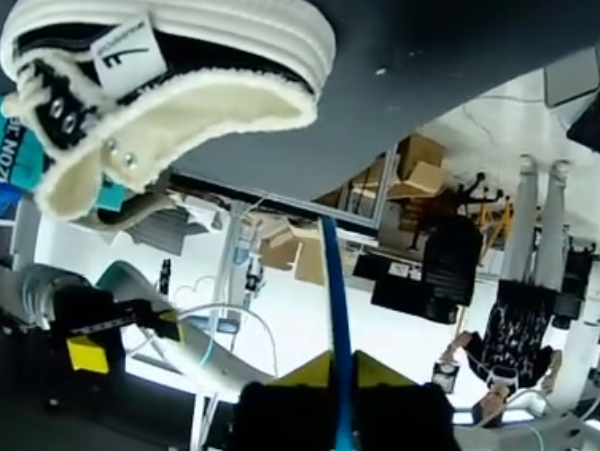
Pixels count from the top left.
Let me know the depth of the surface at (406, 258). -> 2.92 m
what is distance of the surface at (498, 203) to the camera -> 2.62 m
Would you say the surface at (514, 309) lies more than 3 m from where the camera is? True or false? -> false
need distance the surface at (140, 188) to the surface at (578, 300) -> 4.34 m
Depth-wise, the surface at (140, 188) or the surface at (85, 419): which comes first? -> the surface at (140, 188)
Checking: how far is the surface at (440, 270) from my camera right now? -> 2.33 m
